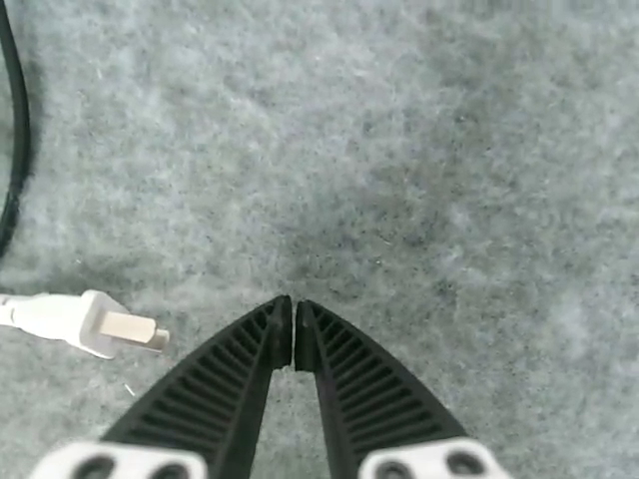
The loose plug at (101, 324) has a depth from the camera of 11.9 cm.
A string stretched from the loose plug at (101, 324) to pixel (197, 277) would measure 2.8 cm.
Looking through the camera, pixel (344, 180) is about 13.5 cm away.
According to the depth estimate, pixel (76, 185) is 13.1 cm from the camera.
